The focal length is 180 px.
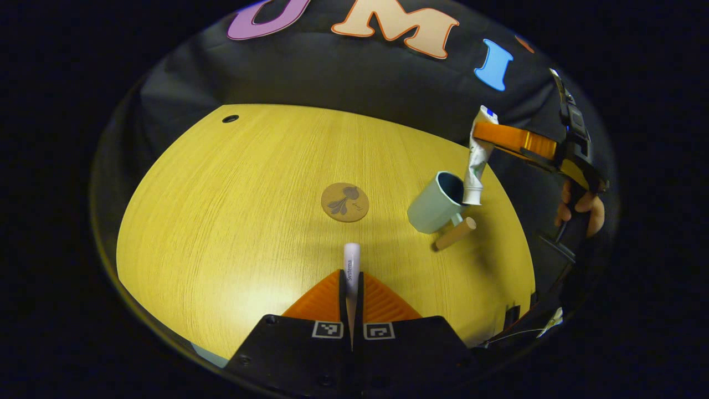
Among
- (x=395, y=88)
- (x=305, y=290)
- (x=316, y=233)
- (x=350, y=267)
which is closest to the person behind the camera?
(x=350, y=267)

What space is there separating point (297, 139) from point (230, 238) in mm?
310

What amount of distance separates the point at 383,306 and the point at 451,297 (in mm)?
230

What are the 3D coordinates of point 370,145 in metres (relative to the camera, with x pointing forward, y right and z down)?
(0.459, 0.045, -0.176)

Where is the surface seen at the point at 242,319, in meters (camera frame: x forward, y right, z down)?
(0.146, -0.144, 0.173)

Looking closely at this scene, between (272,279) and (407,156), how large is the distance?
1.492 feet

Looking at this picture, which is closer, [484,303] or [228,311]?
[228,311]

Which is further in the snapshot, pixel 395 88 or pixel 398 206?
pixel 395 88

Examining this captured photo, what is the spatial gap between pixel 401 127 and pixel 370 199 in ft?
1.42

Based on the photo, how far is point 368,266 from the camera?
242 millimetres

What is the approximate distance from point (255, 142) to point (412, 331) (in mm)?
470

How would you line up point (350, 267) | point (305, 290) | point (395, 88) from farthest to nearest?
point (395, 88) → point (305, 290) → point (350, 267)

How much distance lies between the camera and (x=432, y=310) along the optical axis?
0.689 feet

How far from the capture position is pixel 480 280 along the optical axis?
25.7 centimetres

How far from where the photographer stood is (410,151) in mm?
492

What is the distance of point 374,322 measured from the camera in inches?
2.99

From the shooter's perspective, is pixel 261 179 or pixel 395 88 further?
pixel 395 88

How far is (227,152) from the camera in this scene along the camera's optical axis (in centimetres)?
31.9

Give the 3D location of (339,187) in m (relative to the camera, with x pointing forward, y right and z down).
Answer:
(0.331, -0.026, -0.032)

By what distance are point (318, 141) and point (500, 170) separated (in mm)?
942

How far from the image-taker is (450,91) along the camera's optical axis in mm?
449

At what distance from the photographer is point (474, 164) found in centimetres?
19.9

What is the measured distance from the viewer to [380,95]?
0.50 metres
